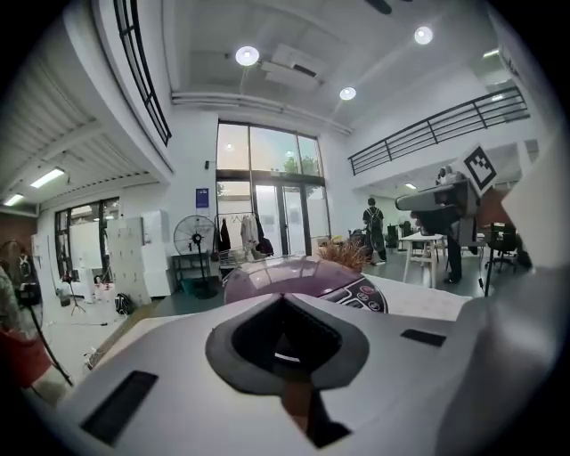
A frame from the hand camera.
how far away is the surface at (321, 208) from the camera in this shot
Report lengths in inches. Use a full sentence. From the viewpoint of this photo, the surface at (321, 208) is 175.0 in away.
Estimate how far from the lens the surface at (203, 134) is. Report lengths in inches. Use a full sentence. The estimated depth of the surface at (203, 134) from the camera is 110.6 in.
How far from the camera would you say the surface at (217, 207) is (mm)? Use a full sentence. The z-distance from the camera to the surface at (217, 207) is 3111 mm.
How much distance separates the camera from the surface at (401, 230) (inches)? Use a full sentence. The surface at (401, 230) lies at roughly 178.8 in from the camera.
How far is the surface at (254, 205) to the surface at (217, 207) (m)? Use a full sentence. The segment joining the surface at (254, 205) and the surface at (217, 207) has a length of 0.936 m.
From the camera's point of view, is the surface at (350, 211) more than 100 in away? Yep
